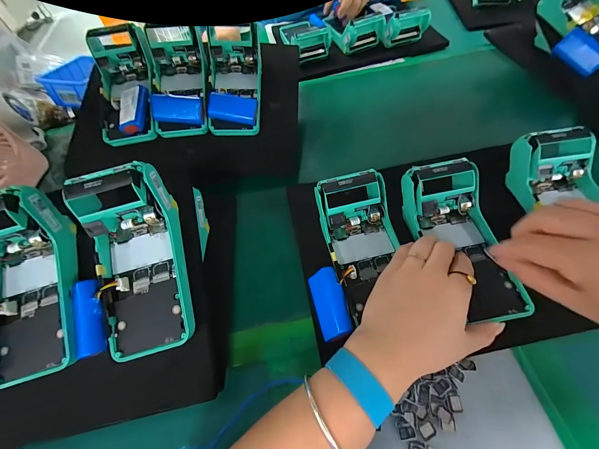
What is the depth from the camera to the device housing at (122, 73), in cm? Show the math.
Edge pixels: (114, 25), (134, 143)
Actual size across the view ≈ 17.7 cm
Size in pixels = √((134 − 114)² + (143 − 25)²) = 120 px
Focal length ≈ 270 px
Distance from the camera = focal length × actual size ÷ size in pixels = 270 × 17.7 ÷ 120 = 39.8 cm
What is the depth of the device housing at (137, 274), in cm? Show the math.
Edge pixels: (108, 168), (162, 351)
Actual size across the view ≈ 18.4 cm
Size in pixels = √((162 − 108)² + (351 − 168)²) = 191 px
Distance from the camera = focal length × actual size ÷ size in pixels = 270 × 18.4 ÷ 191 = 26.0 cm
